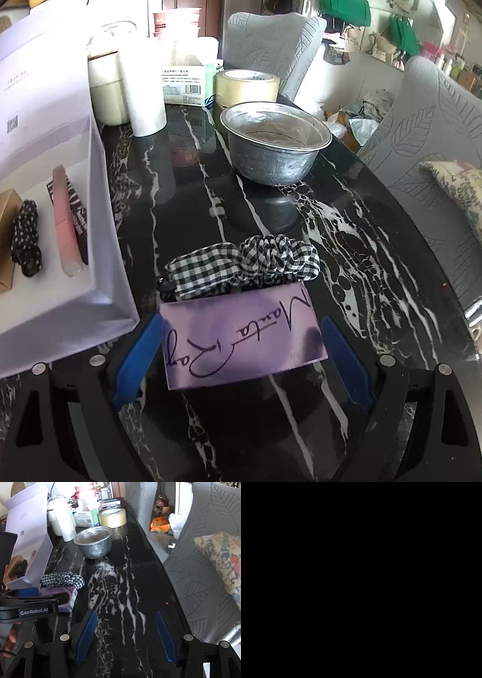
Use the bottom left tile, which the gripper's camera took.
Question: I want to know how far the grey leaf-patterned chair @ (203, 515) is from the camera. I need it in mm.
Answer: 301 millimetres

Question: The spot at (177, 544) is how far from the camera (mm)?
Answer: 443 millimetres

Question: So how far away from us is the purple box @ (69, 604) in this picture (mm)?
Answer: 212 millimetres

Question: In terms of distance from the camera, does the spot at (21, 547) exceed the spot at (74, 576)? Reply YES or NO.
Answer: YES

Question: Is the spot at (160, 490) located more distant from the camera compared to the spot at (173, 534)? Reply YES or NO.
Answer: YES

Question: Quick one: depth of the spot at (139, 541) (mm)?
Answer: 351 millimetres

